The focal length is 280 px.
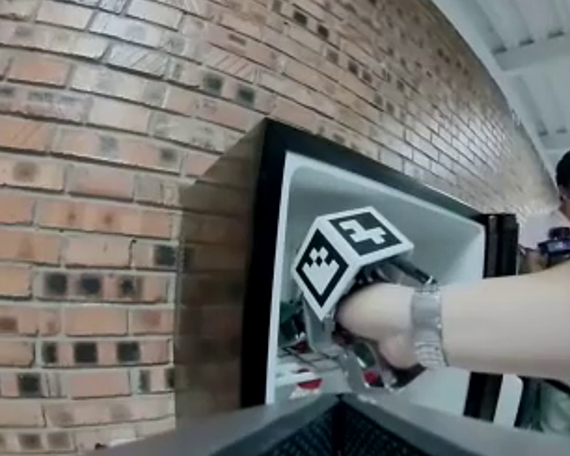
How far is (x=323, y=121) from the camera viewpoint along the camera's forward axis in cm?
72.5

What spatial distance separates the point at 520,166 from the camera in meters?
1.755

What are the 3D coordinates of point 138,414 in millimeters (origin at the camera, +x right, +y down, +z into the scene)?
(-301, 354, 464)

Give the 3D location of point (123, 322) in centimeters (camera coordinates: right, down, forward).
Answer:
(-30.1, 16.7, 47.6)

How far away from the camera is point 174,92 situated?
0.541 meters

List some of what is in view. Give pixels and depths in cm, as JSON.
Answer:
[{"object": "fridge", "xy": [271, 254], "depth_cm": 20.6}]

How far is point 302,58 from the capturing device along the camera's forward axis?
0.698 meters

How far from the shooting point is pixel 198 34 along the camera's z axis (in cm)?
56.2

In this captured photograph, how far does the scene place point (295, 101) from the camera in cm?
68.4

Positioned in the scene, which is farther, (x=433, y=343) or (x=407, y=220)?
(x=407, y=220)

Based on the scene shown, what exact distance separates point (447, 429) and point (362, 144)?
81.9cm

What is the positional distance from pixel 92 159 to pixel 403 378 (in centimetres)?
57.5

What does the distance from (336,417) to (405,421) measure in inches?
1.12

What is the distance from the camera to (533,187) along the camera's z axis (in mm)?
2004

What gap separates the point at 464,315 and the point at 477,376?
0.344 m

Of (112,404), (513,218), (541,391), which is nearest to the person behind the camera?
(513,218)

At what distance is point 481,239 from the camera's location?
0.393m
